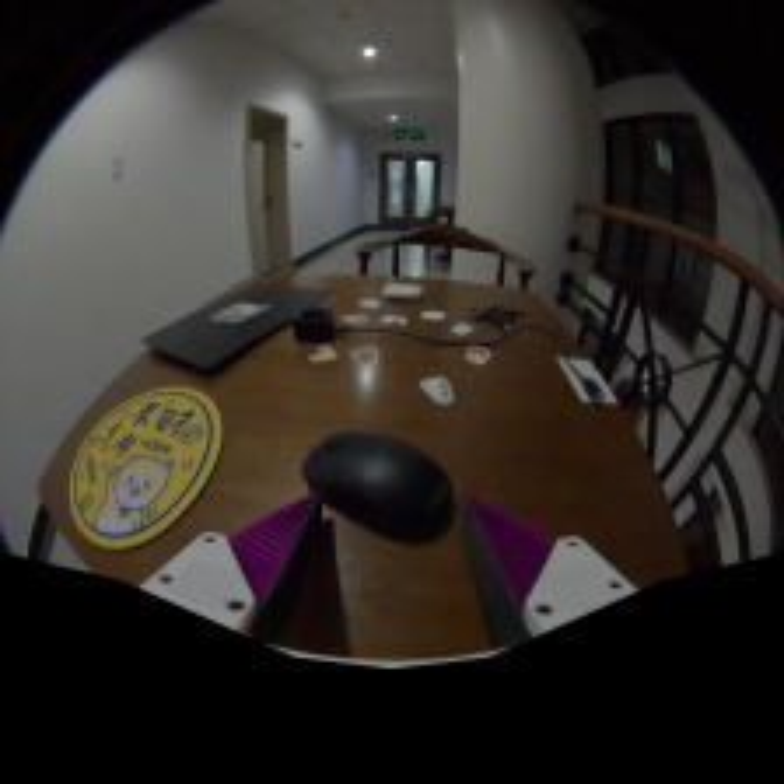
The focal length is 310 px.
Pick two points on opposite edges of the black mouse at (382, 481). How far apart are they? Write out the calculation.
Real span ~ 6.2 cm
Edge pixels: (362, 523), (402, 441)
Apparent span = sqrt((402 - 362)**2 + (523 - 441)**2) = 91 px
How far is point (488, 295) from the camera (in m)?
0.585
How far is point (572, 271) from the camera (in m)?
1.269
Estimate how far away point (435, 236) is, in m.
1.194
